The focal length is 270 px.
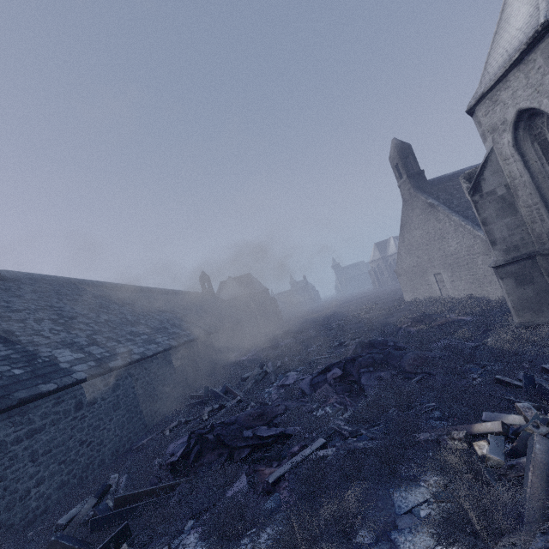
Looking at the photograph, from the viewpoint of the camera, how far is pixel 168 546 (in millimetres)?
4211

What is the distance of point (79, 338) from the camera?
10.8 metres

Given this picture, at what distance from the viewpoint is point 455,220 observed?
54.2 feet

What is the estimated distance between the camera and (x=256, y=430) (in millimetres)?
6816

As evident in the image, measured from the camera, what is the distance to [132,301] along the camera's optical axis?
20.1m

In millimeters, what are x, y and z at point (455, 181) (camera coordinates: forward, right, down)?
(20250, 13321, -6866)

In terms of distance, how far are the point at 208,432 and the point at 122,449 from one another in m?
4.76

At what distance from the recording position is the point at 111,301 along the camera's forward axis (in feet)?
57.7

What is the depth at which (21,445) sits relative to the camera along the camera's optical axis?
647cm

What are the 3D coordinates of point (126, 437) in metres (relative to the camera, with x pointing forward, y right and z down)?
(9.77, -5.26, 5.81)

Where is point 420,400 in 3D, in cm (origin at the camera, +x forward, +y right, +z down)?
(612, 326, 280)

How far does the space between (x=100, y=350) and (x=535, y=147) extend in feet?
53.0

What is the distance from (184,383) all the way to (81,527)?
10.6 metres

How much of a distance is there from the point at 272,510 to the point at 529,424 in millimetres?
3962

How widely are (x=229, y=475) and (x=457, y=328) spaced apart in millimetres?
9943

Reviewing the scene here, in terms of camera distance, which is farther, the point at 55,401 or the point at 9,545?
the point at 55,401

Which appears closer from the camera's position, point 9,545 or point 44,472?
point 9,545

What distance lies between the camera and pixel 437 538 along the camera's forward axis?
3137 millimetres

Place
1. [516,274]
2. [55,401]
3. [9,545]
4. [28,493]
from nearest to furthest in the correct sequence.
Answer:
[9,545], [28,493], [55,401], [516,274]

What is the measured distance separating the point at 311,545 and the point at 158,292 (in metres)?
28.6

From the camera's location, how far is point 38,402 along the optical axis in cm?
718

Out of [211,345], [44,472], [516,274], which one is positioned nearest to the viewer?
[44,472]

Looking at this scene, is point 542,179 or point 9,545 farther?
point 542,179
